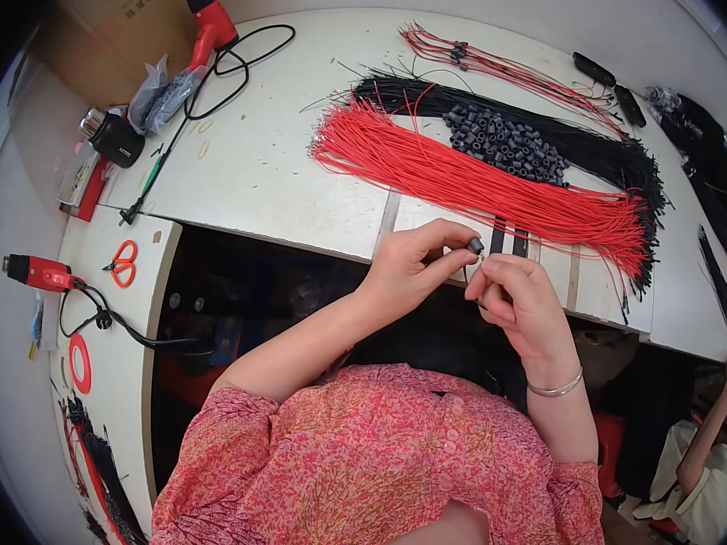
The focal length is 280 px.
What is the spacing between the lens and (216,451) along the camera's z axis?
0.554 feet

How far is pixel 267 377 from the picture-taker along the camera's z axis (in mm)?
282

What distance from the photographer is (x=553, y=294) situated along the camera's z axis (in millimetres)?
211

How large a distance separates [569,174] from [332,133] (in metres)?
0.337

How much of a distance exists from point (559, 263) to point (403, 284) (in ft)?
0.699

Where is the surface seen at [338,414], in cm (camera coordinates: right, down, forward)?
(-2.4, 12.6, 22.5)

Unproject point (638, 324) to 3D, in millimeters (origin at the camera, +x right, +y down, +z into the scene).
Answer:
(395, 71, 247)

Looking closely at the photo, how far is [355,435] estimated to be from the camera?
0.203m

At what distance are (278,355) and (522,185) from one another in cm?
35.1

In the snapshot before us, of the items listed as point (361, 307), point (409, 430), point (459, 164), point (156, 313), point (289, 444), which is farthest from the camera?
point (156, 313)

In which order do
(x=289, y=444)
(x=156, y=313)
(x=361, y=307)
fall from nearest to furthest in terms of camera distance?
(x=289, y=444)
(x=361, y=307)
(x=156, y=313)

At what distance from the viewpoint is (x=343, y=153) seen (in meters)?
0.333

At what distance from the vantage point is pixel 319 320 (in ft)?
0.968

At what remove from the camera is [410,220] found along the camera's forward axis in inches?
12.36

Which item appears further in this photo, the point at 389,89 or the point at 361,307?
the point at 389,89

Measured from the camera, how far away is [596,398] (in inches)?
26.90

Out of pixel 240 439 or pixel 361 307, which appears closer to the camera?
pixel 240 439

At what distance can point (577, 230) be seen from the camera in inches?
10.61

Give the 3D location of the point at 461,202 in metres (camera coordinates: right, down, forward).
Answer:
(0.113, -0.083, 0.305)

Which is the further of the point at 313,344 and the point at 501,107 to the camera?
the point at 501,107

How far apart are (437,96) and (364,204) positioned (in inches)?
7.56

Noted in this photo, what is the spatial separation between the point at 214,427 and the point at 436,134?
0.431 m

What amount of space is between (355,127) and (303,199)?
11.6 centimetres
